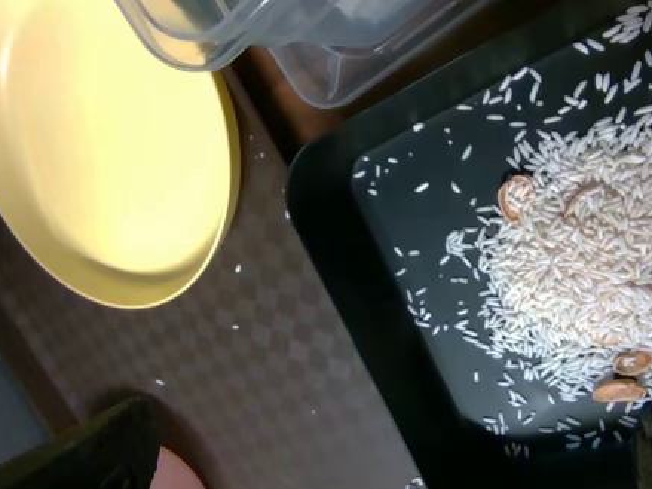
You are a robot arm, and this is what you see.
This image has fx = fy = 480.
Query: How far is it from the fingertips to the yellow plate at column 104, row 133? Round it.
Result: 26 cm in a straight line.
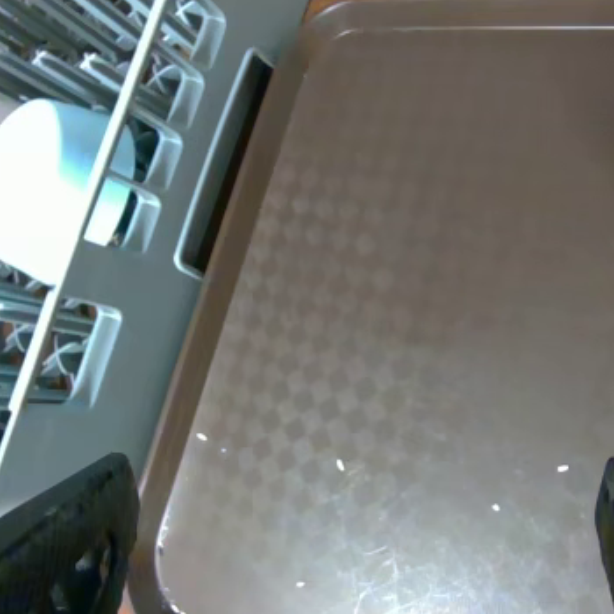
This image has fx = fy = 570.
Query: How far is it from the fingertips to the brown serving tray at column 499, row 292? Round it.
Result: 21 cm in a straight line.
